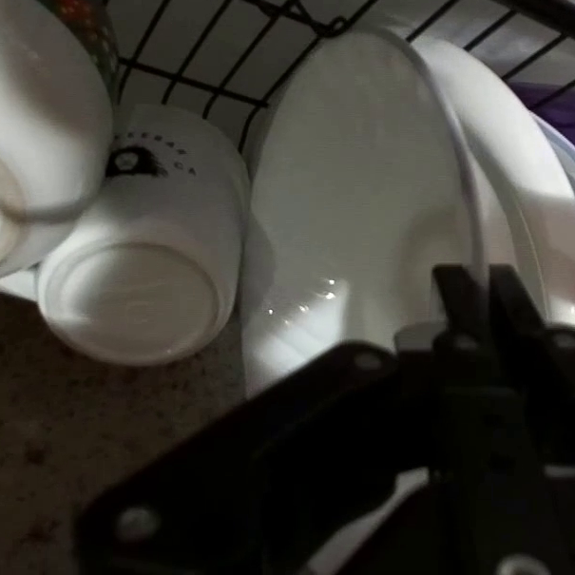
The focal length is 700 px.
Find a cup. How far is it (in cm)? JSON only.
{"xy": [134, 286], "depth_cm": 27.6}
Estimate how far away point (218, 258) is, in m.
0.28
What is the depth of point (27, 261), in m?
0.24
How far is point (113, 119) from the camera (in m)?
0.26
